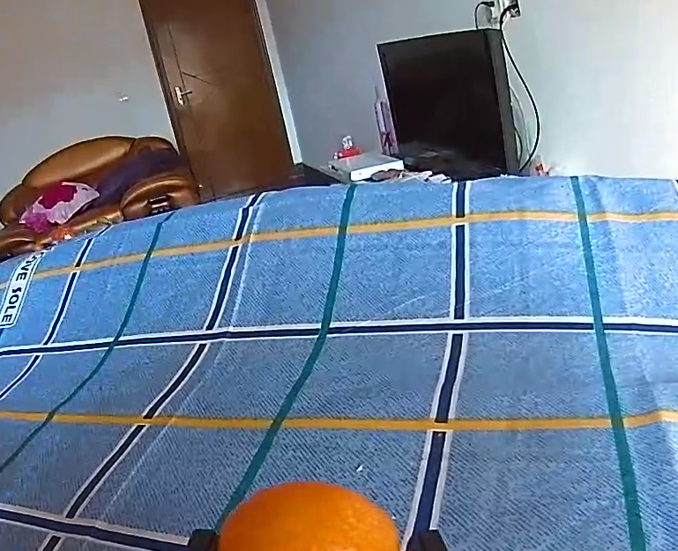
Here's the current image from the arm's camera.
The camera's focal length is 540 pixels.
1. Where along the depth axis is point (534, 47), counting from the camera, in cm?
Its depth is about 145.5 cm.
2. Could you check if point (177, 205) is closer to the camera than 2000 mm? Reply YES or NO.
NO
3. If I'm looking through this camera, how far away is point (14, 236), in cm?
The depth is 307.9 cm.
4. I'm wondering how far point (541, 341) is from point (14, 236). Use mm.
They're about 3576 mm apart.
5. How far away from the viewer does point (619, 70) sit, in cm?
Depth: 117.3 cm.
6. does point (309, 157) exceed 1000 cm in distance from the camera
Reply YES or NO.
NO
